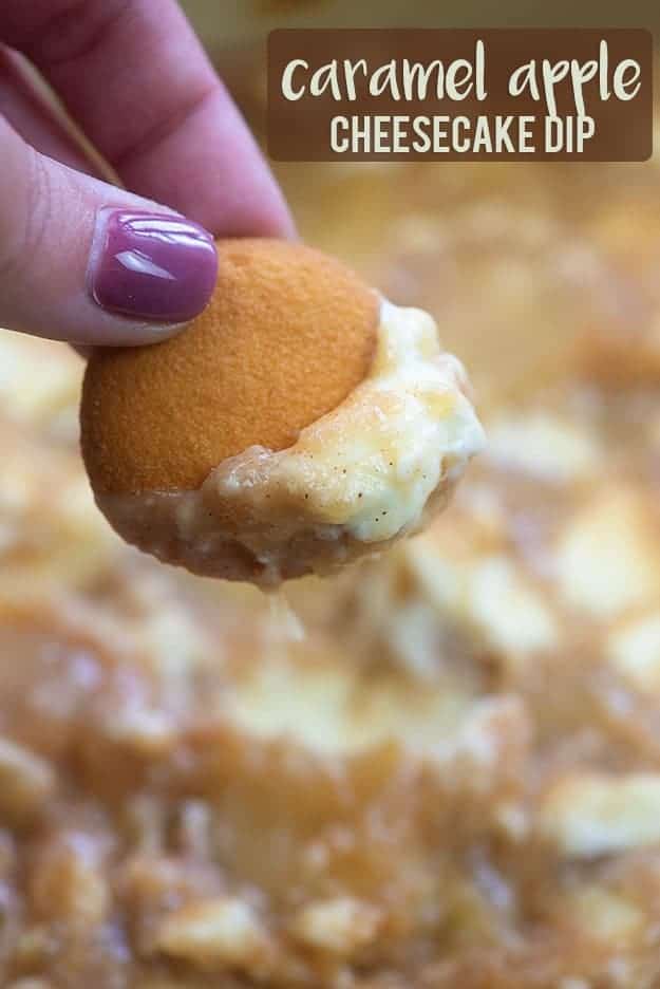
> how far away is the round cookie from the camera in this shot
16.9 cm.
